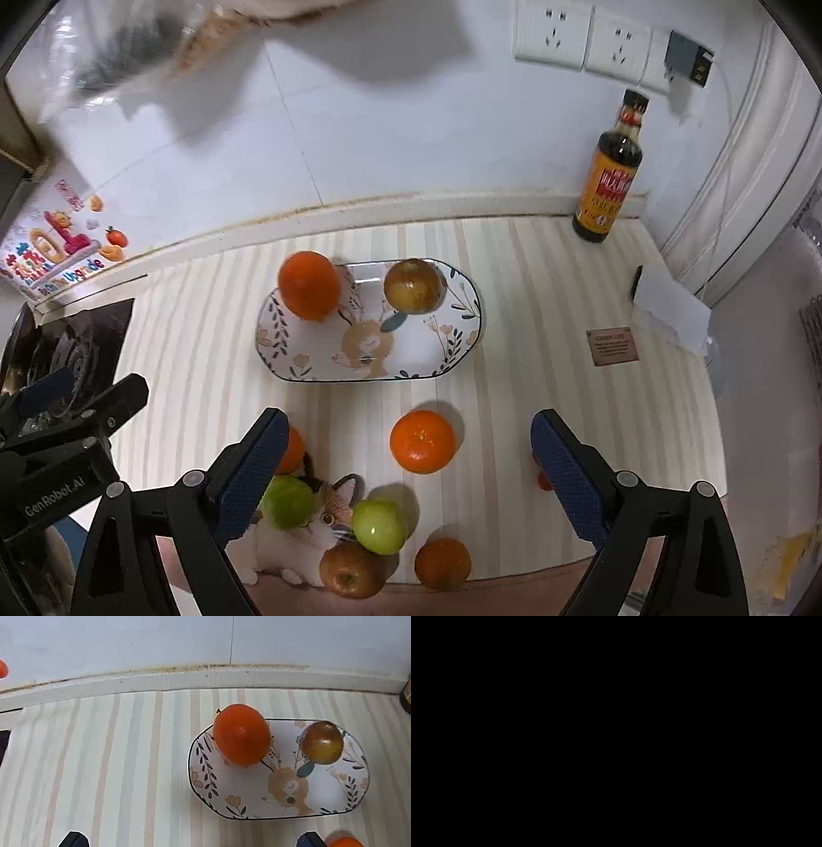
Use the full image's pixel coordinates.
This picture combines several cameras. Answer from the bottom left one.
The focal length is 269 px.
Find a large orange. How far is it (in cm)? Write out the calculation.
Location: (241, 734)
Endpoints: (222, 709), (260, 760)
Size in pixels = √((260 − 222)² + (760 − 709)²) = 64 px
Physical size ≈ 8.5 cm
Depth = focal length × physical size ÷ size in pixels = 269 × 8.5 ÷ 64 = 35.7 cm
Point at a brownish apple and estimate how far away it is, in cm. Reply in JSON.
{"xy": [322, 741], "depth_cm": 34.4}
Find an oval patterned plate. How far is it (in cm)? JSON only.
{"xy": [334, 797], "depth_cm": 35.2}
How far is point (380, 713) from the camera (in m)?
0.438
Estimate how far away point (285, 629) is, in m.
0.374
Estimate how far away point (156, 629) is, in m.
0.376
